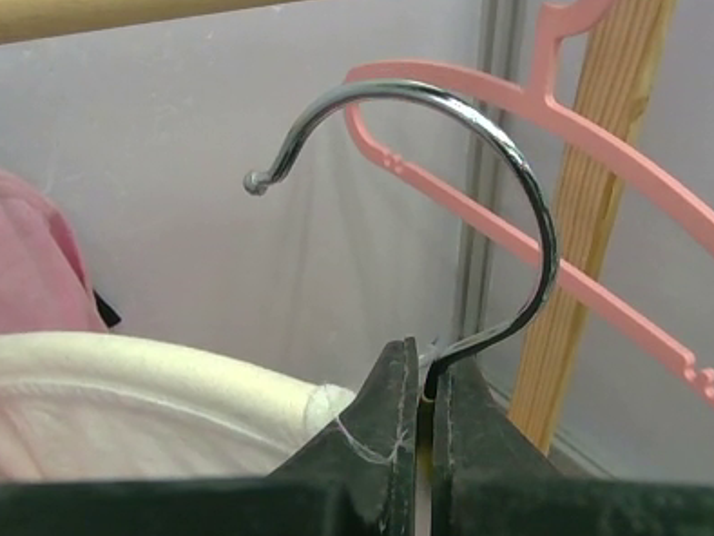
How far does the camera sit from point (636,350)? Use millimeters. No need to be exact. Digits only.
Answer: 710
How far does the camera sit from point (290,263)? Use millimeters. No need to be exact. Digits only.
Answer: 676
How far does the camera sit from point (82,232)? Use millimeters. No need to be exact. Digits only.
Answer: 530
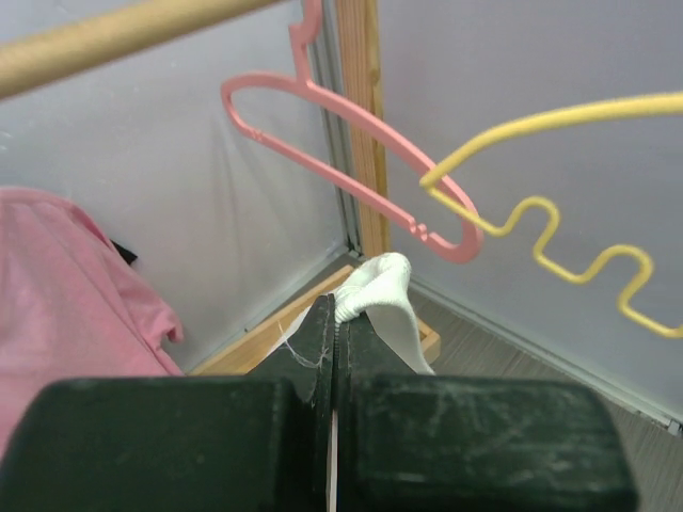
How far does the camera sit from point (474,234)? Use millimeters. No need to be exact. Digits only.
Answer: 313
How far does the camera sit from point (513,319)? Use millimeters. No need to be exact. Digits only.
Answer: 745
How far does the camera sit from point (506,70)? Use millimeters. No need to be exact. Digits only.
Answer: 503
